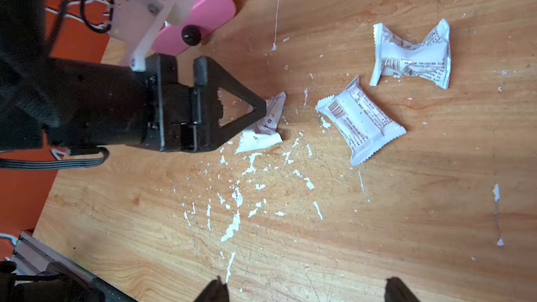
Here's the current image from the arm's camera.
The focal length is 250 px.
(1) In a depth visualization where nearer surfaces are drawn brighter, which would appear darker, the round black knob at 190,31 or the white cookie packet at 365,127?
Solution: the round black knob
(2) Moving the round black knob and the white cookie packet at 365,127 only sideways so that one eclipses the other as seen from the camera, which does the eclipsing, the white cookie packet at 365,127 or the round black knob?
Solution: the white cookie packet
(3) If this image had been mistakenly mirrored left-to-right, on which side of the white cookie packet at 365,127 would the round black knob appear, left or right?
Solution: right
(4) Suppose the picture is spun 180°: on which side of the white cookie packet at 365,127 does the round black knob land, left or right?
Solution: right
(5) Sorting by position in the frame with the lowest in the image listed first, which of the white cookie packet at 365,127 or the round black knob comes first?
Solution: the white cookie packet
